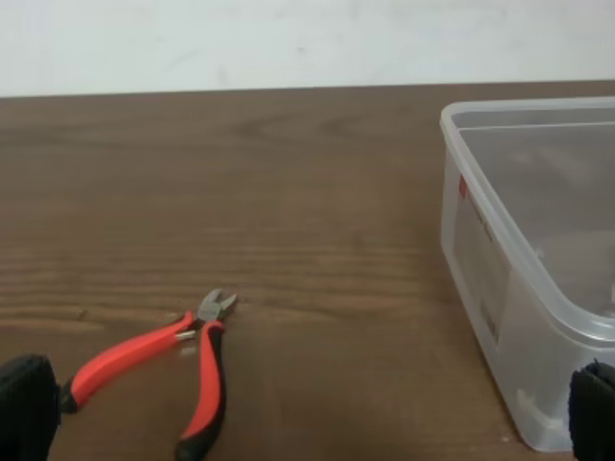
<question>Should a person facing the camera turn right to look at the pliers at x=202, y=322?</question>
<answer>yes</answer>
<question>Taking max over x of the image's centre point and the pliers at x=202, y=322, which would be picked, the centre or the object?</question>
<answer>the centre</answer>
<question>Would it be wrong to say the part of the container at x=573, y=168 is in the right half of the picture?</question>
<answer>no</answer>
